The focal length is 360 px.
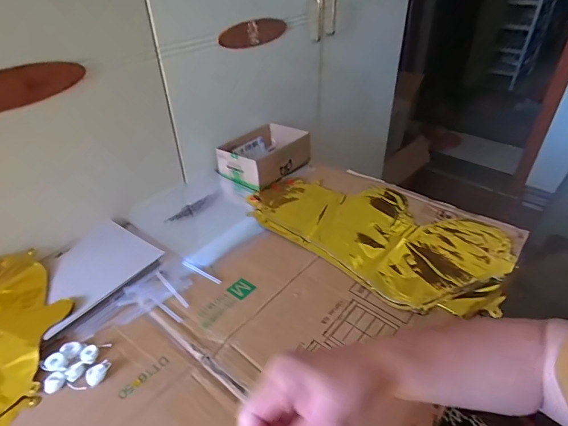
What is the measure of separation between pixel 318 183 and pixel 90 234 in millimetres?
458

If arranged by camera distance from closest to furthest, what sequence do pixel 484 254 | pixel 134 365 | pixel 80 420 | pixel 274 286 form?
pixel 80 420
pixel 134 365
pixel 274 286
pixel 484 254

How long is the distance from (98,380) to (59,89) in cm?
41.6

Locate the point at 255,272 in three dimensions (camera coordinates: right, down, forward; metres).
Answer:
(-0.044, 0.093, 0.564)

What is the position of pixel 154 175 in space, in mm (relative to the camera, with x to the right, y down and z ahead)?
(-272, -78, 754)

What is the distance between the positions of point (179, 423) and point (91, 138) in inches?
20.37

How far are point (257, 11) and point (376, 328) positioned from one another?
843 mm

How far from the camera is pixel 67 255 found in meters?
0.608

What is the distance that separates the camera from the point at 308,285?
544 millimetres

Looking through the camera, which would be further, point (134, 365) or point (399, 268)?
point (399, 268)

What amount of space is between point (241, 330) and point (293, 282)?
110 mm

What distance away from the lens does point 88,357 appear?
446 mm

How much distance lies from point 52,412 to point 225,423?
0.195 meters

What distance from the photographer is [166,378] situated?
431 millimetres

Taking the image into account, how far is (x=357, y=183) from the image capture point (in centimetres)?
79.2

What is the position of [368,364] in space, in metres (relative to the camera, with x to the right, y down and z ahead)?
(0.067, 0.120, 0.288)

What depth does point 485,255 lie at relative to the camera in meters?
0.614

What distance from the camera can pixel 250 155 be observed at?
0.878 m

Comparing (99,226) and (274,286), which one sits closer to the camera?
(274,286)

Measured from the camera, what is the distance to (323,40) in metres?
0.977

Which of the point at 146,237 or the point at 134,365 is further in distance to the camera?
the point at 146,237

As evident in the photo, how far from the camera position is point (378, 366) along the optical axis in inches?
11.31

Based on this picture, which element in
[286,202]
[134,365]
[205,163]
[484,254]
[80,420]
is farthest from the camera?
[205,163]
